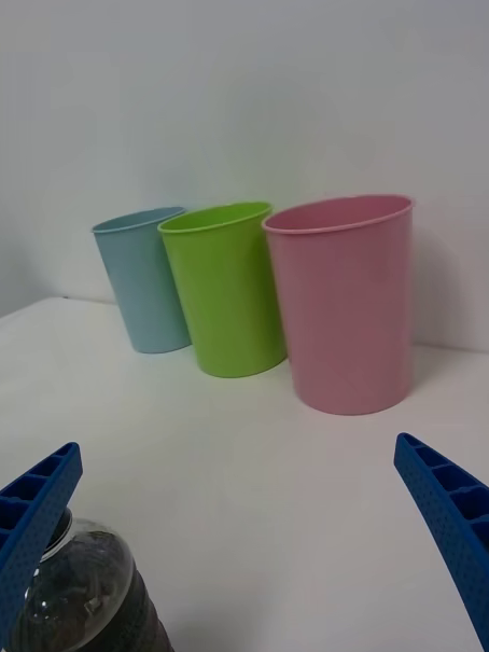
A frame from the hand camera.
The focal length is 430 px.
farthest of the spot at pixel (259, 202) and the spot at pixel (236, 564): spot at pixel (259, 202)
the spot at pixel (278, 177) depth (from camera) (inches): 24.8
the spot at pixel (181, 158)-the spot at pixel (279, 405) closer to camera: spot at pixel (279, 405)
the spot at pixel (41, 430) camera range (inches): 22.5
